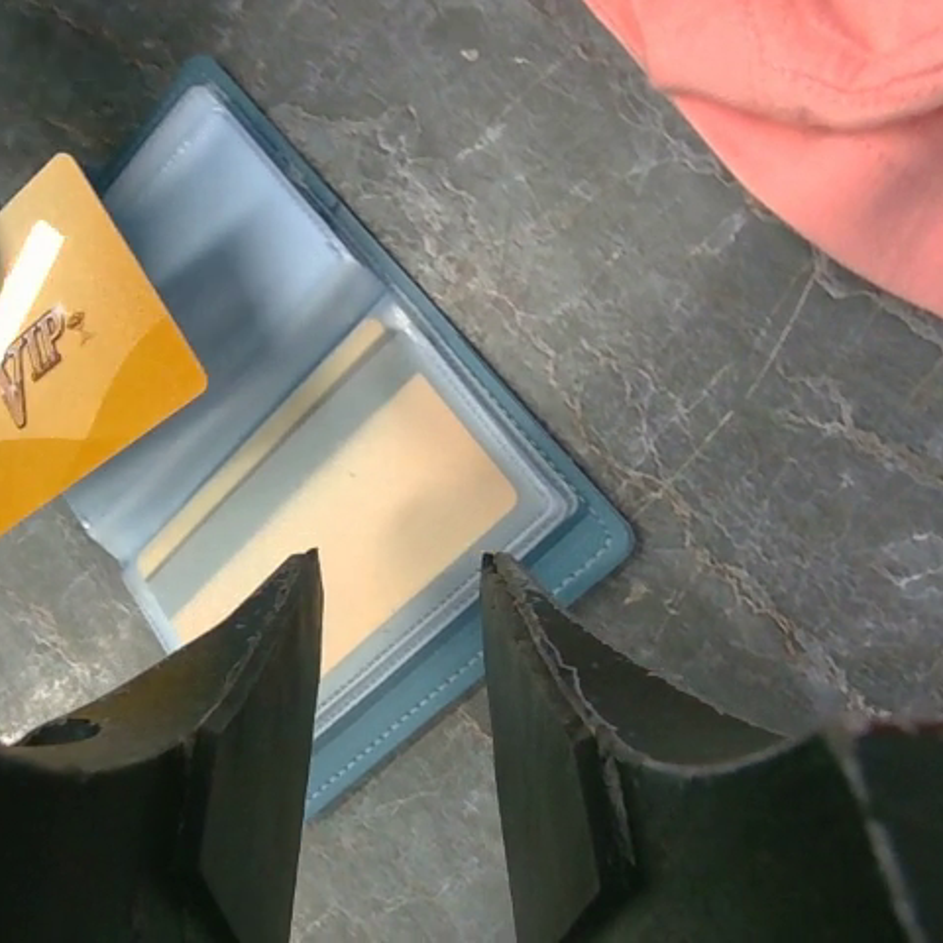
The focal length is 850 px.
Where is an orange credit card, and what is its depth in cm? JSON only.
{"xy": [28, 376], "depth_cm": 18.1}
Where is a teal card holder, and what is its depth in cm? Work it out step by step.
Location: (277, 325)
Opposite edges: (119, 563), (425, 295)
Apparent size = √((425 − 119)² + (563 − 295)²) = 407 px
True size ≈ 9.9 cm
Distance = focal length × true size ÷ apparent size = 850 × 9.9 ÷ 407 = 20.7 cm
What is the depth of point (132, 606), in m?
0.220
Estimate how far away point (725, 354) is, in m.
0.164
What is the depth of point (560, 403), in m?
0.176
